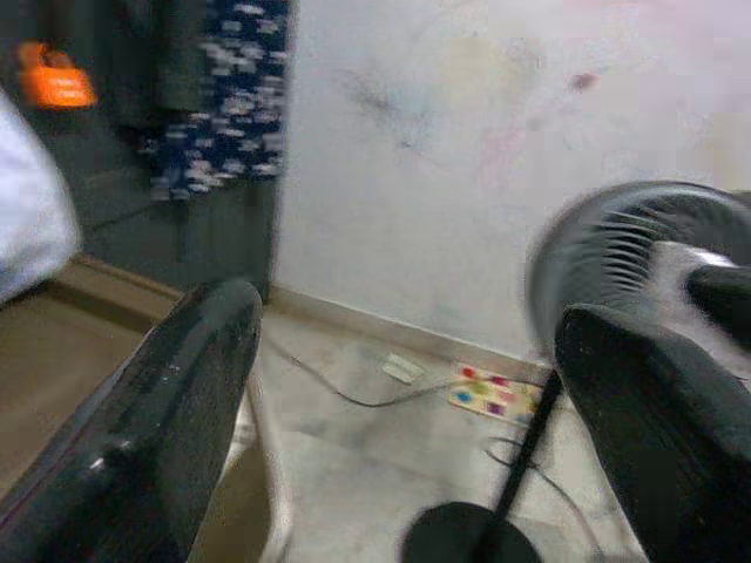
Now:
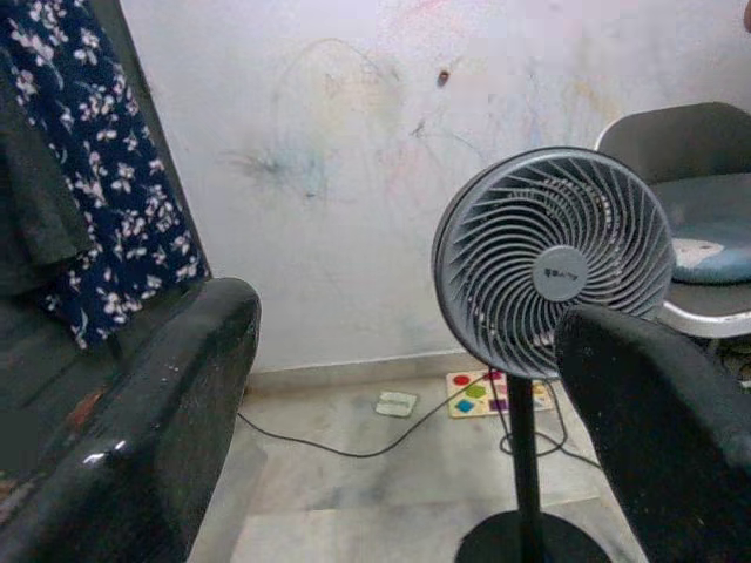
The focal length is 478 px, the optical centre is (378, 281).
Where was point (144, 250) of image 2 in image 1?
[242, 133]
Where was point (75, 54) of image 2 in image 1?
out of view
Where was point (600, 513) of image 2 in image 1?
[555, 539]
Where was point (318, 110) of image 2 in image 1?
[449, 66]
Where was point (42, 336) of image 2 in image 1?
[132, 173]
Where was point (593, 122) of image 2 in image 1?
[706, 181]
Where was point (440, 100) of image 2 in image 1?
[570, 102]
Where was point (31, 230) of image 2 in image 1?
[165, 71]
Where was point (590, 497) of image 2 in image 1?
[551, 523]
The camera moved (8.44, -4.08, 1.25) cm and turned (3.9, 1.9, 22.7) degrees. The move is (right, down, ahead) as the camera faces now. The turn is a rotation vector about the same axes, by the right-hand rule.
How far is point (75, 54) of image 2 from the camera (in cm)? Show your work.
Match in image 1: out of view, so can't triangulate
Estimated depth ≈ 88.1 cm
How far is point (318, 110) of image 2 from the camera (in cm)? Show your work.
Match in image 1: (449, 66)
Lens distortion: small
Corrected for the turn = (449, 66) rotated by (-3.9, -1.9, -22.7) degrees = (352, 96)
Disparity in x = 352 − 318 = 34 px
Pixels from centre = 352 − 378 = -26 px
Depth = (focal length × move right − pixels from centre × move ahead) / disparity = (478 × 8.44 − (-26) × 1.25) / 34 = (4034.32 − (-32.5)) / 34 = 4066.82 / 34 = 119.6 cm
